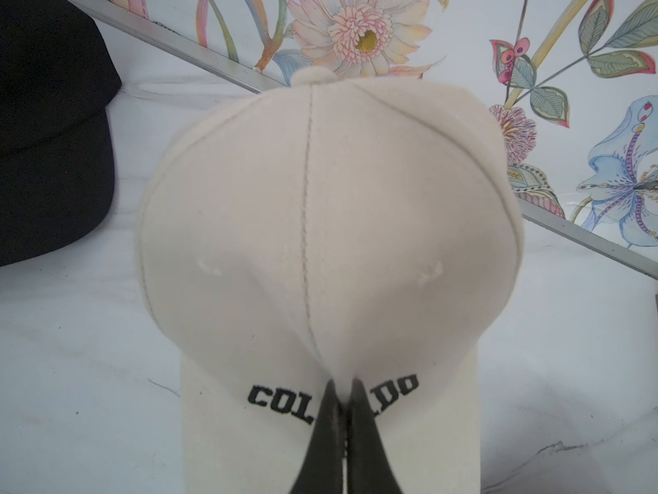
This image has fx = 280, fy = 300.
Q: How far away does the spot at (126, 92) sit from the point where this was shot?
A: approximately 286 millimetres
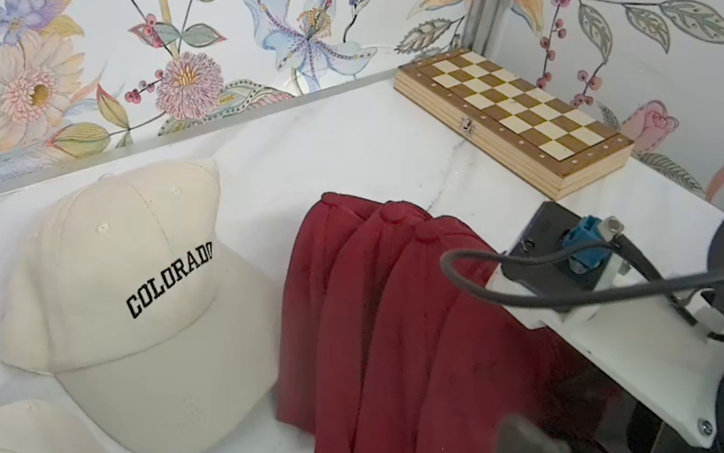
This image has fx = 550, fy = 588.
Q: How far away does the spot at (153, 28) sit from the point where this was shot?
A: approximately 560 millimetres
